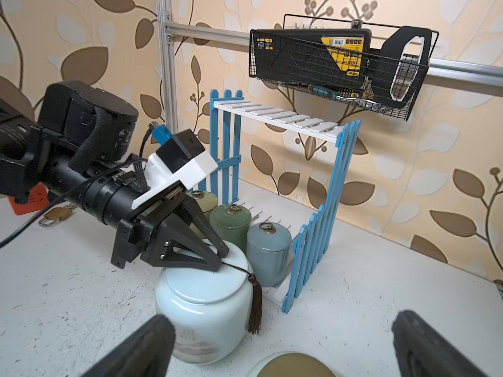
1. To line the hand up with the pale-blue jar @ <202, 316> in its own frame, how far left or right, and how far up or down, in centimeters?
Move 8.6 cm left and 13.0 cm down.
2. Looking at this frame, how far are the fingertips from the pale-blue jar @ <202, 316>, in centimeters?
I'd put it at 18.7 cm.
